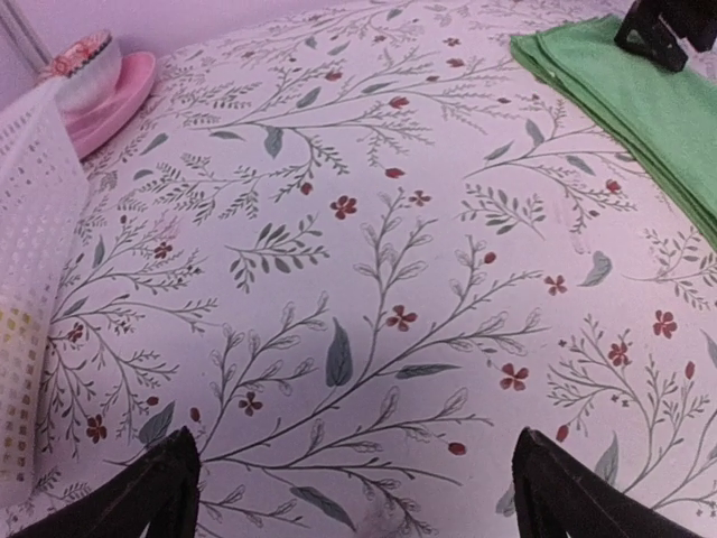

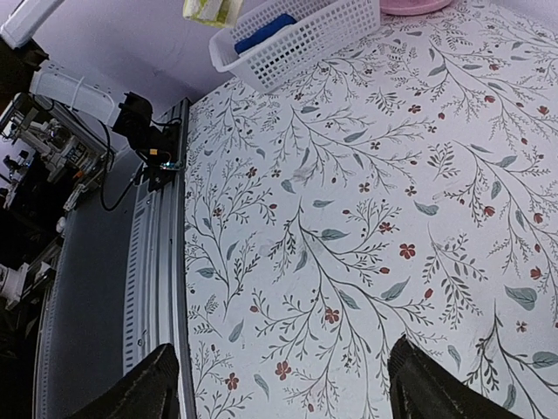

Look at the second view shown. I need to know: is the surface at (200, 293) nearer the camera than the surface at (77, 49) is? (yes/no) Yes.
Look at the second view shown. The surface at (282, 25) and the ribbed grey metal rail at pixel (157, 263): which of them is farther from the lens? The surface at (282, 25), by depth.
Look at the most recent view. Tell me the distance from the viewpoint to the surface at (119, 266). Maybe 49.3 centimeters.
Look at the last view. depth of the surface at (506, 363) Estimated at 17.0 centimeters.
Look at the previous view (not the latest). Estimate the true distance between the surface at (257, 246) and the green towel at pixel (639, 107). I get 29.8 centimeters.
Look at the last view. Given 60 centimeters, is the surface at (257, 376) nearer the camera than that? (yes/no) Yes.
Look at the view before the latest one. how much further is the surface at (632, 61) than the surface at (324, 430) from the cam Roughly 7.9 centimeters.
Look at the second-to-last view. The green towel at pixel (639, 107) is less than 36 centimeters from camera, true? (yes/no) Yes.
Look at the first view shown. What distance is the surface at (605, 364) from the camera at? It's 15.5 centimeters away.
